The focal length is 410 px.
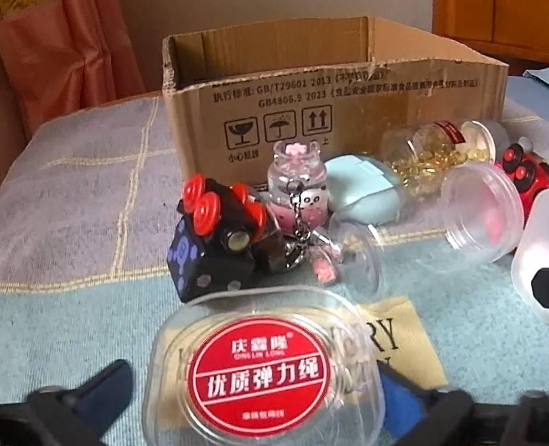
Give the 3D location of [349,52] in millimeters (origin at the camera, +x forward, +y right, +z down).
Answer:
(475, 93, -211)

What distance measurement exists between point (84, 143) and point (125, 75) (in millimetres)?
453

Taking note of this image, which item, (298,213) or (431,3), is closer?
(298,213)

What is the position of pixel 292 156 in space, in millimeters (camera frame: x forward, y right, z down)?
(211, 9, -34)

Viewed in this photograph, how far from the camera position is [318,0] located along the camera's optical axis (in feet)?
2.900

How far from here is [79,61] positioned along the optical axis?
0.614m

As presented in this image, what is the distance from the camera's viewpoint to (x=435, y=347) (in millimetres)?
166

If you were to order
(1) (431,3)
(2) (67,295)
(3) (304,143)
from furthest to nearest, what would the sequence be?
(1) (431,3)
(3) (304,143)
(2) (67,295)

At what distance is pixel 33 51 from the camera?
569 millimetres

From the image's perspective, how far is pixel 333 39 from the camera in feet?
1.515

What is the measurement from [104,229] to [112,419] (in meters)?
0.163

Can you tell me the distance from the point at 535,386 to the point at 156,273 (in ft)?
0.644

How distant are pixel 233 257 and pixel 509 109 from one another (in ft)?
1.252

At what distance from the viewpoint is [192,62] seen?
1.422ft

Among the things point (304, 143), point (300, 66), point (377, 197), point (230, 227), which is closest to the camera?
point (230, 227)

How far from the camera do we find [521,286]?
0.180 meters

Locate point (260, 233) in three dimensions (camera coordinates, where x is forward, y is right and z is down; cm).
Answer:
(18.1, -0.6, 0.5)

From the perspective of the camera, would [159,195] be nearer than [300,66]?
Yes

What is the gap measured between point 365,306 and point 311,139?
0.389ft

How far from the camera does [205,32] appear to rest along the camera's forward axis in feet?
1.381

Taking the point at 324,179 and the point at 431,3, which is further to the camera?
the point at 431,3

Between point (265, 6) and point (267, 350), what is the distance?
0.941 m

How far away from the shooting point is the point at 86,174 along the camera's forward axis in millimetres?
303
